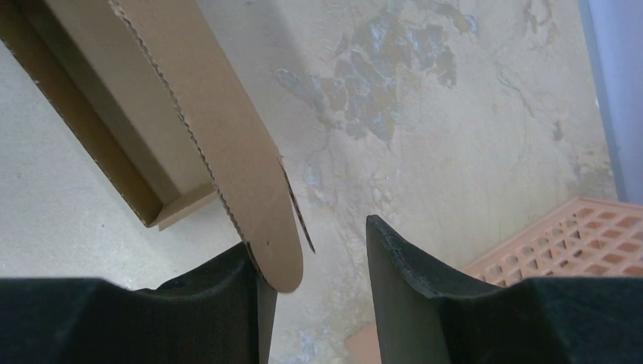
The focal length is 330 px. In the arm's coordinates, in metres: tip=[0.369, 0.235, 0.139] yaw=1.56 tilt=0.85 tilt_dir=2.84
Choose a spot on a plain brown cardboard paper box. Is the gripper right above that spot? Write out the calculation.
Plain brown cardboard paper box: pixel (271, 229)
Spot straight below the gripper: (277, 192)
Error right in the image: about -0.030 m
Error up in the image: about 0.007 m (measured in the arm's xy plane; from this camera angle, the point appears below the landing spot)
Image right, in the arm's axes = (cos(yaw), sin(yaw)) = (cos(1.56), sin(1.56)) = (0.011, 1.000)
Image up, in the arm's axes = (-sin(yaw), cos(yaw)) = (-1.000, 0.011)
Move = error right * image right + error up * image up = -0.030 * (0.011, 1.000) + 0.007 * (-1.000, 0.011) = (-0.007, -0.030) m
Target = tip + move = (0.369, 0.235) + (-0.007, -0.030) = (0.362, 0.205) m
Length of the move = sqrt((-0.007)^2 + (-0.030)^2) = 0.031 m
Lined up (within 0.02 m)? 0.031 >= 0.02, so no
